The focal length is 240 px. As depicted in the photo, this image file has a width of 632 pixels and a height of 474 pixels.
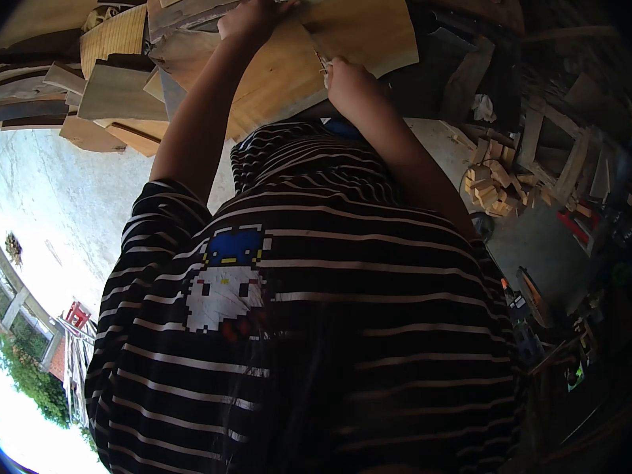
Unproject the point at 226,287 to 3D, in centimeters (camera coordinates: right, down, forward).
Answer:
(-4.6, 2.6, 11.9)

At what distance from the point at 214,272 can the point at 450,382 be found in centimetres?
15.9

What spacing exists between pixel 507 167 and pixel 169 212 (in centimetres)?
164.9

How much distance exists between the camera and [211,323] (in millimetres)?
110

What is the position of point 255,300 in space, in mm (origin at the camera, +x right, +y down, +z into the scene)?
(-30, 32, 115)

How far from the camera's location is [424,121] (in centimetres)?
112.4

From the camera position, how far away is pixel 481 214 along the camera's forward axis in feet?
4.872

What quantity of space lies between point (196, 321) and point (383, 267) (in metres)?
0.107

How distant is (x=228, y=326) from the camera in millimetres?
109

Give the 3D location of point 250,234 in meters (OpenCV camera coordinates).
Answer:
(-0.037, -0.001, 0.133)

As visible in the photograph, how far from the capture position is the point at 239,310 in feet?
0.370

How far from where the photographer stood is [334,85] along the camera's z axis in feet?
0.909

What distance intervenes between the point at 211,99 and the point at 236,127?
0.227m

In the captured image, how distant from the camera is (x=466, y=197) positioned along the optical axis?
4.584 feet

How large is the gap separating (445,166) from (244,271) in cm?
151.1

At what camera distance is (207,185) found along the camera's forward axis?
27.1cm

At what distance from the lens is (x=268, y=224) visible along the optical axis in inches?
5.35
